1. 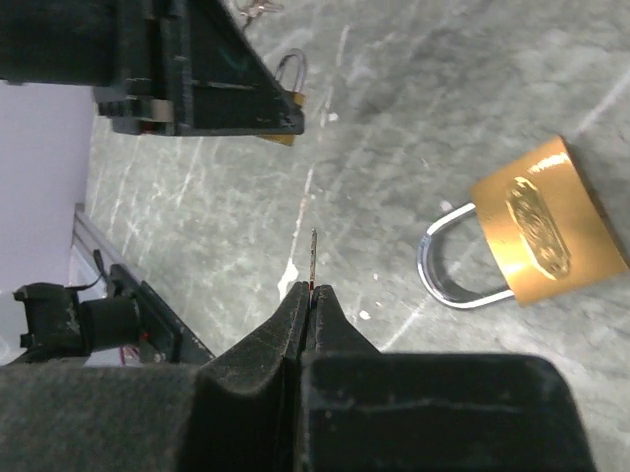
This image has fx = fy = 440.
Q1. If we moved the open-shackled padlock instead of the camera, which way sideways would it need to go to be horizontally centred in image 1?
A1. left

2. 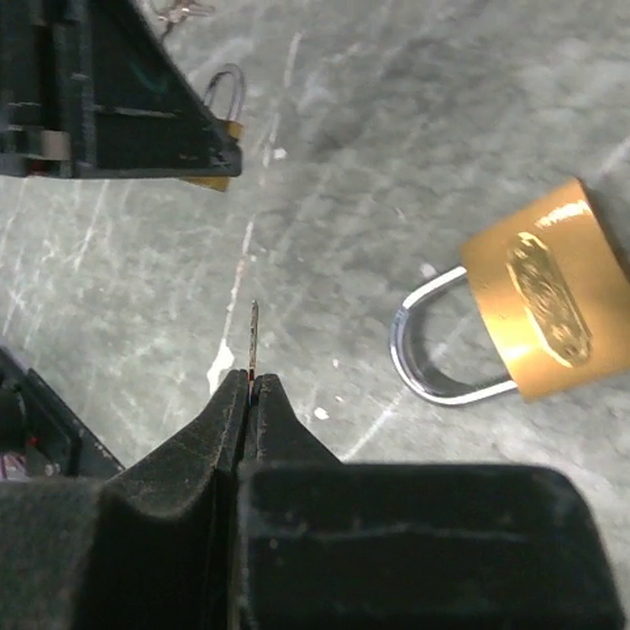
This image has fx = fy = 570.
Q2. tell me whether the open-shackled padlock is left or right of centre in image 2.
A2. right

